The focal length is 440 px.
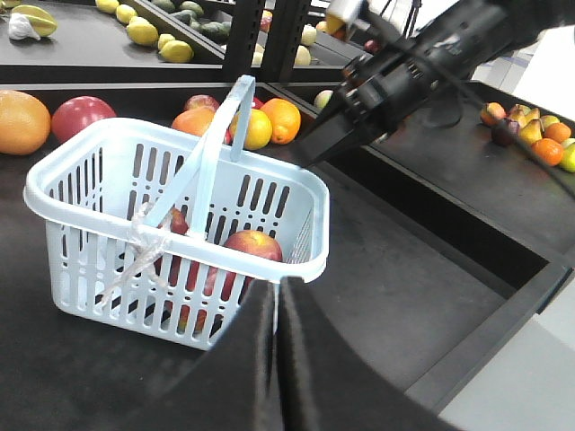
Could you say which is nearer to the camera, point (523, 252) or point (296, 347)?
point (296, 347)

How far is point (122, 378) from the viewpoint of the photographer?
410 millimetres

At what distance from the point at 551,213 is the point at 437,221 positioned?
0.438 meters

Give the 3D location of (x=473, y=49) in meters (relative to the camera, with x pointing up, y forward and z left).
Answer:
(0.121, 0.359, -0.165)

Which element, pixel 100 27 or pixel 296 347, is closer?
pixel 296 347

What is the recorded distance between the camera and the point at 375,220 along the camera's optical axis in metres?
0.778

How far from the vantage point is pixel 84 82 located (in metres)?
0.859

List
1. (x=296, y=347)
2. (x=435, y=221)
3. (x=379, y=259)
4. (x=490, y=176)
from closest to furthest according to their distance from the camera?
(x=296, y=347) < (x=379, y=259) < (x=435, y=221) < (x=490, y=176)

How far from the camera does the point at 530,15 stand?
37.5cm

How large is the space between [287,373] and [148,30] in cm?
127.4

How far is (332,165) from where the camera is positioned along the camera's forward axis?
927 mm

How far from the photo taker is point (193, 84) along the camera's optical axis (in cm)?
91.7

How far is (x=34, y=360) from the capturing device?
0.402 meters

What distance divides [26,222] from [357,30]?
0.442 m

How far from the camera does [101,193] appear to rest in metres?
0.518

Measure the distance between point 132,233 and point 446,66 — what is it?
287 millimetres

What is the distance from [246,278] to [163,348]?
12.0 cm

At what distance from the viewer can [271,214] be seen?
552 millimetres

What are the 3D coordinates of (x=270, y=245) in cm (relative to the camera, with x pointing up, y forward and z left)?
(-5.5, 52.2, -0.2)

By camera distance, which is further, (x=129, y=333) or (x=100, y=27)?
(x=100, y=27)

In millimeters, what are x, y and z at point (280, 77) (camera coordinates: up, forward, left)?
(297, 1086, -29)

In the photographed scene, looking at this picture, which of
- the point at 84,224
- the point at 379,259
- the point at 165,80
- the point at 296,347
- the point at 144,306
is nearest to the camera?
the point at 296,347

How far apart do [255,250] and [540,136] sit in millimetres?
1359
